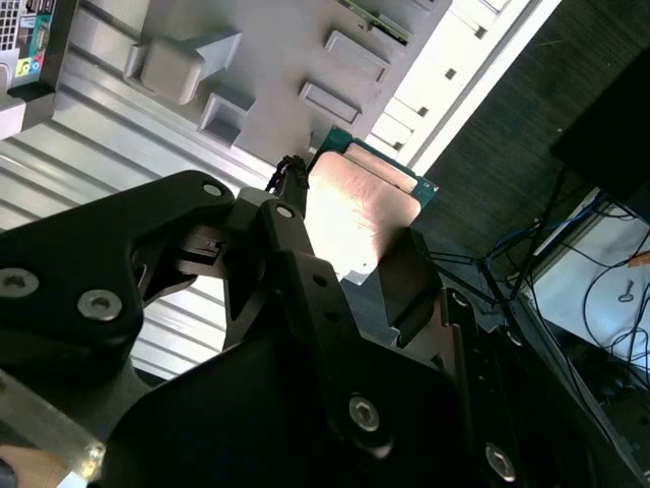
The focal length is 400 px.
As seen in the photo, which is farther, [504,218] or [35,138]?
[504,218]

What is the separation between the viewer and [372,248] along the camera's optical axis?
0.523 feet

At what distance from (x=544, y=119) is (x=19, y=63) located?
1273mm

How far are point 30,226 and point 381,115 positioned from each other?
1.121ft

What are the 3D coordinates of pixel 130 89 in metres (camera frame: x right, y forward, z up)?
(-0.181, 0.374, 0.141)

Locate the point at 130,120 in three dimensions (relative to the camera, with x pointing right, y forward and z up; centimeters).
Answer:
(-18.9, 39.0, 11.7)

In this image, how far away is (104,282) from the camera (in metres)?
0.069

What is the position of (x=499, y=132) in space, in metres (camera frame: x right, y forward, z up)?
(0.532, 1.214, 0.328)

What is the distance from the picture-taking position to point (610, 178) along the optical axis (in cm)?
99.7

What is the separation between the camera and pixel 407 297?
137 millimetres

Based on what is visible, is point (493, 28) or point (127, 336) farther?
point (493, 28)

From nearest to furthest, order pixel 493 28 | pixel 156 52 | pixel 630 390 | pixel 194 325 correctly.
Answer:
1. pixel 156 52
2. pixel 493 28
3. pixel 194 325
4. pixel 630 390

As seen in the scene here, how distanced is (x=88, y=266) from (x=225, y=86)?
0.331 meters

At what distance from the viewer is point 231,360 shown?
0.072 meters

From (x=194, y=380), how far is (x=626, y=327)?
70.70 inches

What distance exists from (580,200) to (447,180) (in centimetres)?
44.8

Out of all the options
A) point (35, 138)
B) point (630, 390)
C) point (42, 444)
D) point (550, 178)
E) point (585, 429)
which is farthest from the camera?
point (630, 390)

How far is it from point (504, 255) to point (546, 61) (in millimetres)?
603

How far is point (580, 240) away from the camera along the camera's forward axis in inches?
48.83

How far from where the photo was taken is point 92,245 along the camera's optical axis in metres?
0.075

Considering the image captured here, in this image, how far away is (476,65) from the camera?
35.7 centimetres

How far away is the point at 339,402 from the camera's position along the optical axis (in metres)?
0.064
